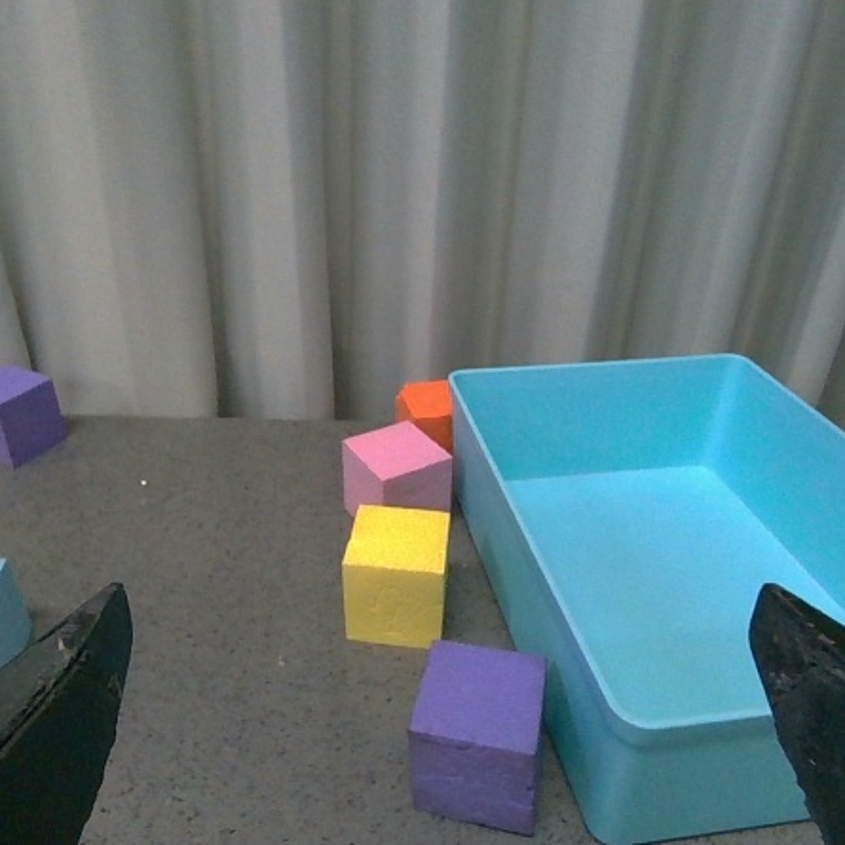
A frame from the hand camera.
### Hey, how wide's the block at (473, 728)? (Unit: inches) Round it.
2 inches.

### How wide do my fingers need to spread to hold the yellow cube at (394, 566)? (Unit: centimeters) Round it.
6 centimeters.

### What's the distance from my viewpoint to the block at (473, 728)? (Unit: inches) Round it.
13 inches.

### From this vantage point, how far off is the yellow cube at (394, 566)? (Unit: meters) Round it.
0.43 meters.

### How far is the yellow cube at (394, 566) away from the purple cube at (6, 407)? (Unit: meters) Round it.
0.38 meters.

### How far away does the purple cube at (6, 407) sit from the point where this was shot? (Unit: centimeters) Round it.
62 centimeters.

